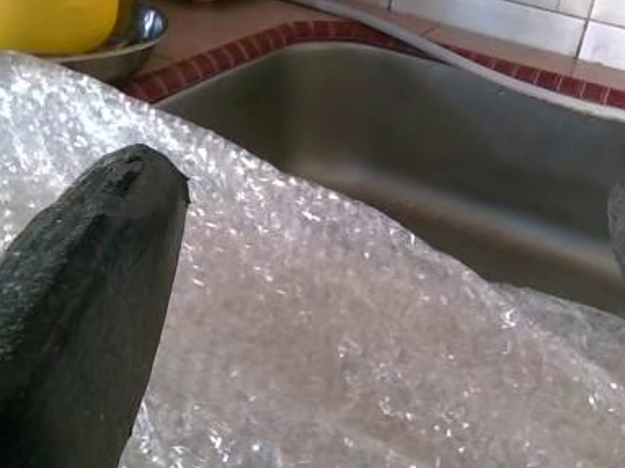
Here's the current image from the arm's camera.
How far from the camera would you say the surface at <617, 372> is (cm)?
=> 19.6 centimeters, roughly.
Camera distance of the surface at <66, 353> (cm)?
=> Roughly 6.4 centimeters from the viewpoint.
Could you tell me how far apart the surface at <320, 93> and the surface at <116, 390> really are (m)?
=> Around 0.531 meters, point to point.
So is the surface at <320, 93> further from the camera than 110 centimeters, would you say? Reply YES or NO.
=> NO
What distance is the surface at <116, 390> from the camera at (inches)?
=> The depth is 3.0 inches.
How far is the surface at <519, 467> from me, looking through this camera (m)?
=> That's 0.168 meters.
